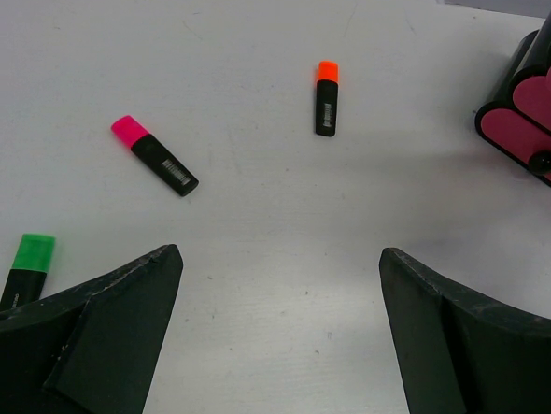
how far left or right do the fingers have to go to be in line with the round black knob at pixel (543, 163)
right 0.310 m
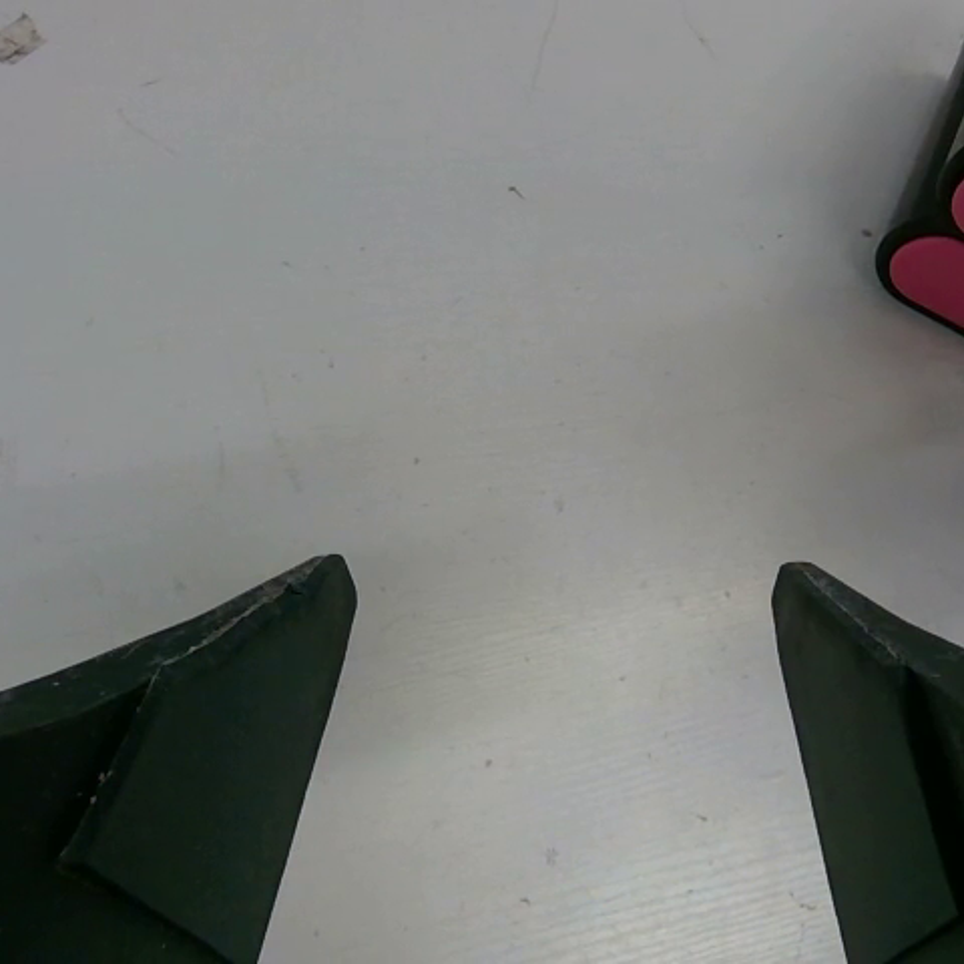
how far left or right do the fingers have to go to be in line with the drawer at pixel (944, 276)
right 0.191 m
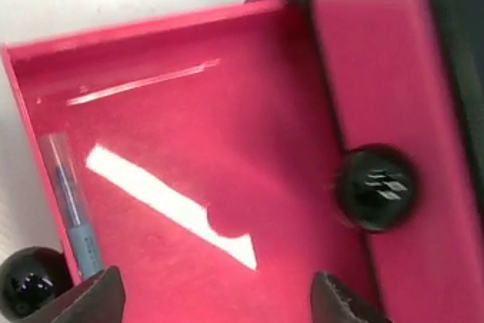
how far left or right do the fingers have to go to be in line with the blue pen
left 0.067 m
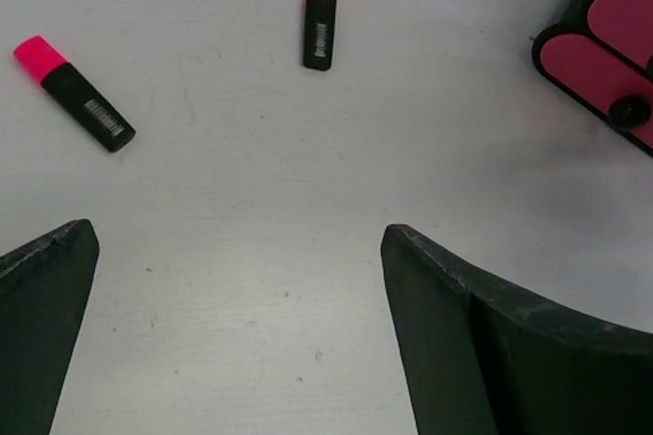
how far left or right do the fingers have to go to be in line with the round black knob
right 0.321 m
